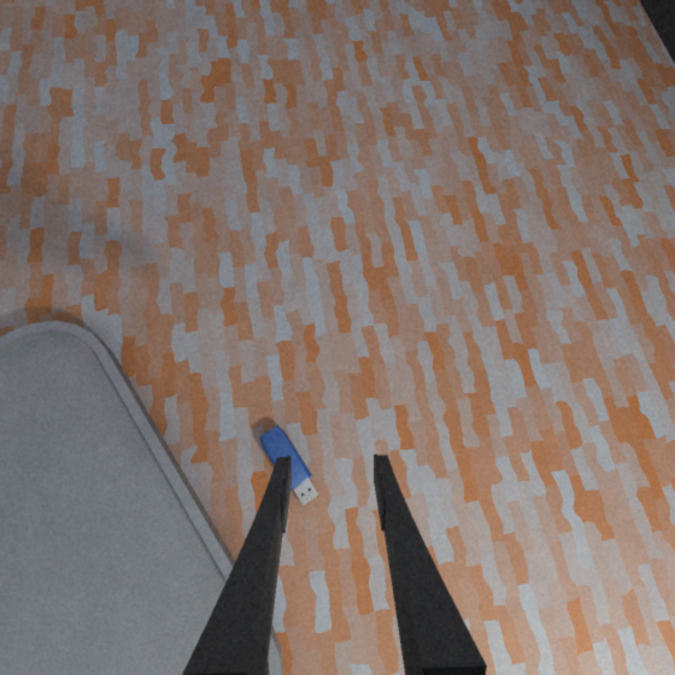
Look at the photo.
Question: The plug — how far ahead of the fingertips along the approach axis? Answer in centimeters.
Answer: 8.8 cm

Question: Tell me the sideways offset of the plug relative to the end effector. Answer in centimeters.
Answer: left by 2.0 cm

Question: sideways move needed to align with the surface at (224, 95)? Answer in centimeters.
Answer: left by 9.5 cm

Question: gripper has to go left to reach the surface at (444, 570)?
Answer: nope

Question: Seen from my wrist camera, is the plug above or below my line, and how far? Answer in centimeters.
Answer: down by 6.8 cm

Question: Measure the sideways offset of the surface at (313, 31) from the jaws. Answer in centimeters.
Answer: left by 1.4 cm

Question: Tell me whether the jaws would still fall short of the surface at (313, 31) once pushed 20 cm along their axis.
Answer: yep

